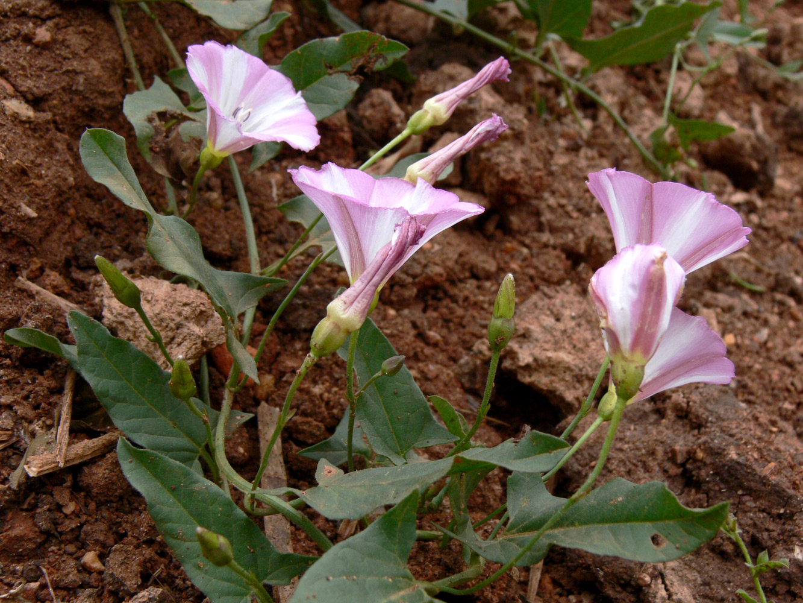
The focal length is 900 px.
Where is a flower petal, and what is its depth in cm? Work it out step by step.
Pixel: (667, 218)
Opposite edges: (588, 187), (746, 243)
Size in pixels = √((746 - 588)² + (243 - 187)²) = 168 px
Real size ≈ 2.2 cm
Depth = focal length · real size / size in pixels = 900 · 2.2 / 168 = 11.8 cm
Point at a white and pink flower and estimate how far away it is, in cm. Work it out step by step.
Pixel: (248, 101)
Opposite edges: (187, 55), (312, 148)
Size in pixels = √((312 - 187)² + (148 - 55)²) = 156 px
Real size ≈ 2.5 cm
Depth = focal length · real size / size in pixels = 900 · 2.5 / 156 = 14.4 cm
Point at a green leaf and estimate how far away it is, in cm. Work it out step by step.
Pixel: (599, 523)
Opposite edges: (459, 526), (724, 518)
Size in pixels = √((724 - 459)² + (526 - 518)²) = 265 px
Real size ≈ 3.4 cm
Depth = focal length · real size / size in pixels = 900 · 3.4 / 265 = 11.5 cm
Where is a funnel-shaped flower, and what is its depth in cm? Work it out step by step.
Pixel: (378, 211)
Opposite edges: (299, 187), (480, 213)
Size in pixels = √((480 - 299)² + (213 - 187)²) = 183 px
Real size ≈ 2.4 cm
Depth = focal length · real size / size in pixels = 900 · 2.4 / 183 = 11.8 cm
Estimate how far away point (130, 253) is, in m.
0.165
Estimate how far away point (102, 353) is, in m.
0.129
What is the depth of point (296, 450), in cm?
15.2
